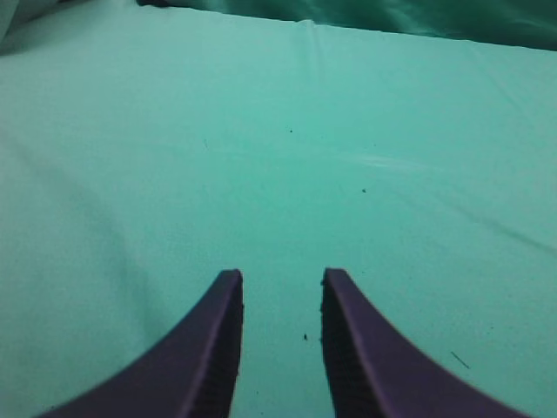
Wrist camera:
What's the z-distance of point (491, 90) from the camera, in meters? Maybe 0.518m.
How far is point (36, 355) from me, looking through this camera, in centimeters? Estimated at 23.2cm.
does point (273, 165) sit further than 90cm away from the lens No
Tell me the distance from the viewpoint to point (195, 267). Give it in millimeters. Its depth is about 284mm.
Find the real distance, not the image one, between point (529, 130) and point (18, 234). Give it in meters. About 0.480m.
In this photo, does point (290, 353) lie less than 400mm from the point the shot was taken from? Yes
